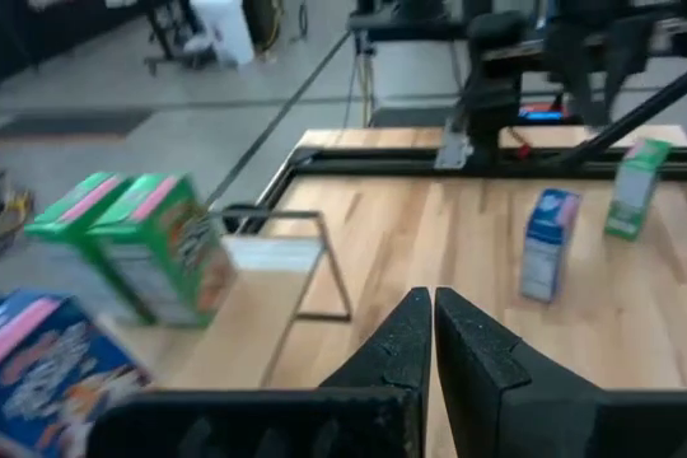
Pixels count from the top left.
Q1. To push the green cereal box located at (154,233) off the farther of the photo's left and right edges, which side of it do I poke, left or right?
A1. left

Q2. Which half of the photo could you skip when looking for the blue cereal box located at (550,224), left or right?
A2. left

